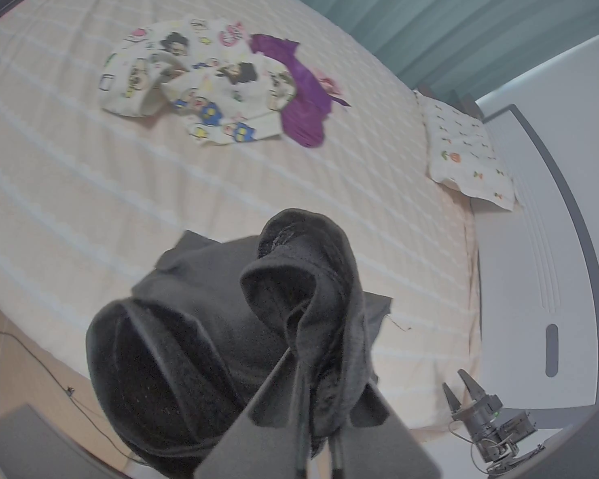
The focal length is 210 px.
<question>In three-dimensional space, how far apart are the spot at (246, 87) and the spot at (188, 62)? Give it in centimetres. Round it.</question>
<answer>10</answer>
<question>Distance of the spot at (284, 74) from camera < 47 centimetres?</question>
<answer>Yes.</answer>
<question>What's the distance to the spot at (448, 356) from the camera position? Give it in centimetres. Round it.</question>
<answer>44</answer>
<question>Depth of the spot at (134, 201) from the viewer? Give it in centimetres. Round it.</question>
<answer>23</answer>
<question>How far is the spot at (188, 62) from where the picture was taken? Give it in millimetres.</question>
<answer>234</answer>
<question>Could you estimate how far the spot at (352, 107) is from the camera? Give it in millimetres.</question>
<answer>520</answer>
